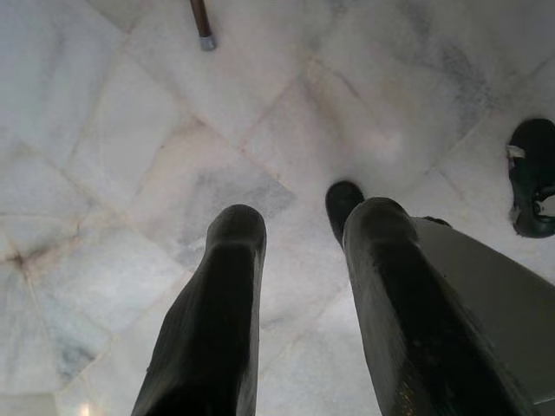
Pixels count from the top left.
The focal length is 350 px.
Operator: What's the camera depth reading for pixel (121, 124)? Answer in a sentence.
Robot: The depth at pixel (121, 124) is 61.4 cm.
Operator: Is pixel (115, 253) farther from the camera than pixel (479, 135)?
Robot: yes
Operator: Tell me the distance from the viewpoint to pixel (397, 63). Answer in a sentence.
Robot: In camera coordinates, pixel (397, 63) has a depth of 56.2 cm.
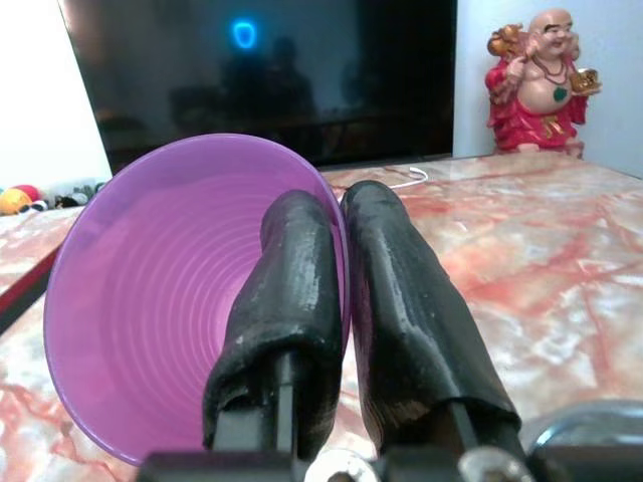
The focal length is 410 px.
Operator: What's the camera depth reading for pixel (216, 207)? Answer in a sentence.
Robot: The depth at pixel (216, 207) is 12.2 cm.
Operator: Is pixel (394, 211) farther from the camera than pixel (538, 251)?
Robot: no
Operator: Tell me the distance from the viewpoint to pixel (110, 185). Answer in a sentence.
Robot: In camera coordinates, pixel (110, 185) has a depth of 10.0 cm.
